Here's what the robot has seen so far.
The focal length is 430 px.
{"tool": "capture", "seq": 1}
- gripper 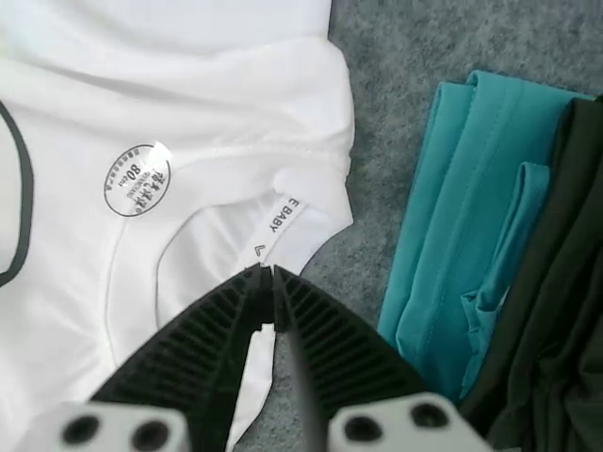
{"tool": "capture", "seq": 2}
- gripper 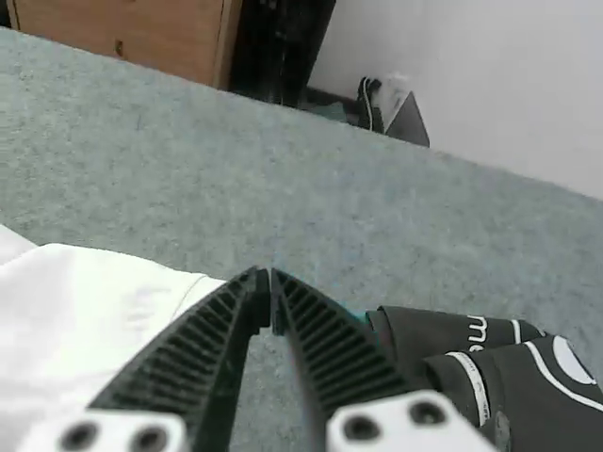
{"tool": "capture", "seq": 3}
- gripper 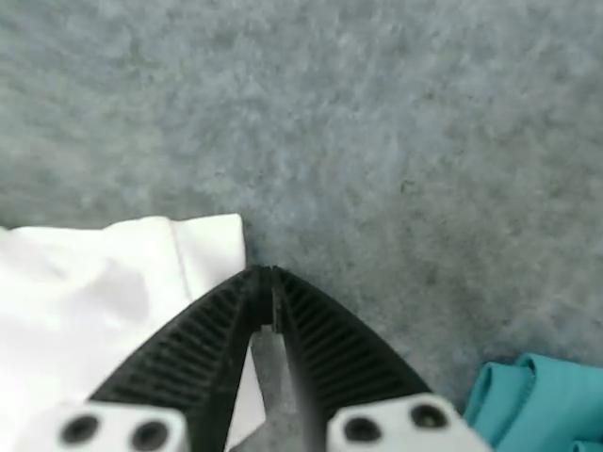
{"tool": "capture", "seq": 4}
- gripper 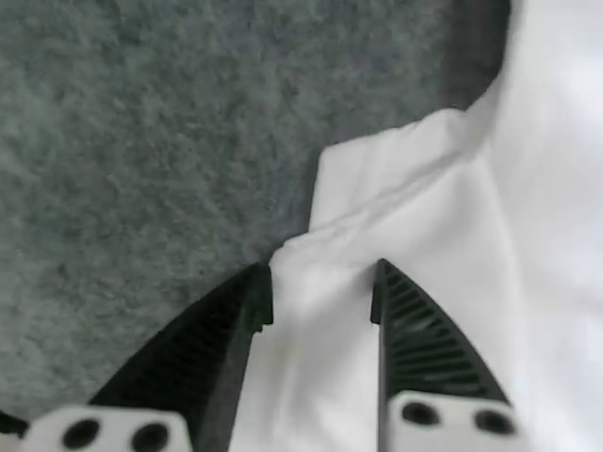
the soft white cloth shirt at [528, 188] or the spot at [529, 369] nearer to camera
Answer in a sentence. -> In the comparison between the soft white cloth shirt at [528, 188] and the spot at [529, 369], the closer to the camera is the soft white cloth shirt at [528, 188].
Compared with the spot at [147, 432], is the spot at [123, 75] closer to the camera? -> nope
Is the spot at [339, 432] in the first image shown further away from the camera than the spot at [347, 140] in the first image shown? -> nope
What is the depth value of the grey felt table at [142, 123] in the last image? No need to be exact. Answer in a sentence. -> The grey felt table at [142, 123] in the last image has a depth from the camera of 10 cm.
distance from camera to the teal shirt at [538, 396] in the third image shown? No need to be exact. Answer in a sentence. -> Measured from the camera, the teal shirt at [538, 396] in the third image shown is 13 cm away.
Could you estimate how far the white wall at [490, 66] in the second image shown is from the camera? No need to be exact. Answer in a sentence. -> The white wall at [490, 66] in the second image shown sits 117 cm from the camera.
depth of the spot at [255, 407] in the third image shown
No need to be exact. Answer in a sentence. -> The camera sees the spot at [255, 407] in the third image shown at a depth of 14 cm.
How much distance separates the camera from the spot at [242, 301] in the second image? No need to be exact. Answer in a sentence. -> The photo places the spot at [242, 301] in the second image at a depth of 11 cm.
